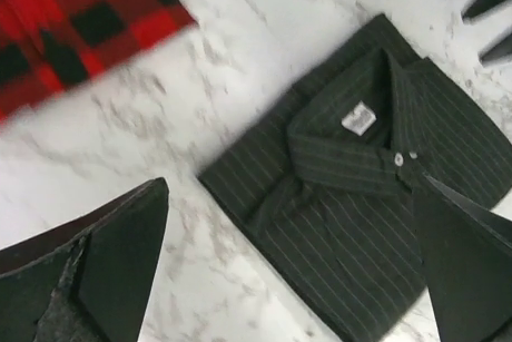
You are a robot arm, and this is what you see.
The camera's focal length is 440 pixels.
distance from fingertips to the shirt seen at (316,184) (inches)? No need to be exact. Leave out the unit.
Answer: 10
